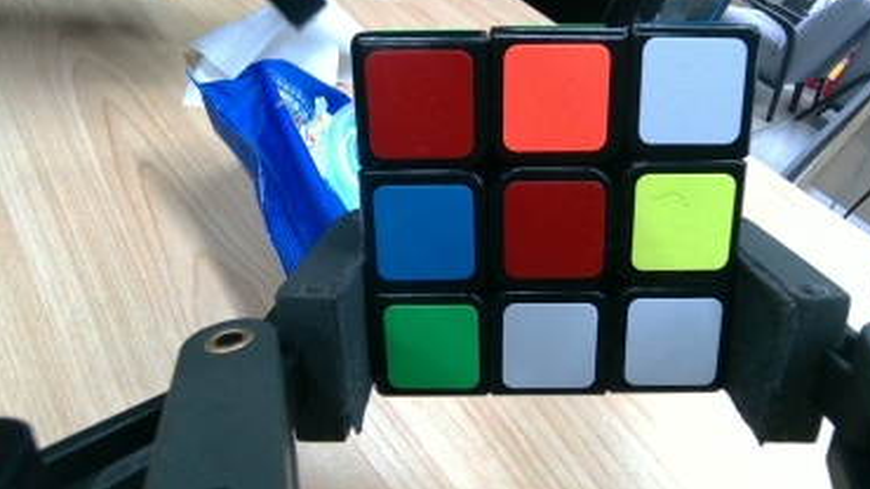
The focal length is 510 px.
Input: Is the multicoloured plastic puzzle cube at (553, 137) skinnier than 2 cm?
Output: nope
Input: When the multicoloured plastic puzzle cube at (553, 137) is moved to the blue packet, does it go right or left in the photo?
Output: left
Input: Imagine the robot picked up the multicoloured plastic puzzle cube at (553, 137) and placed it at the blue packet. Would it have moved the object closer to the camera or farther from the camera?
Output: farther
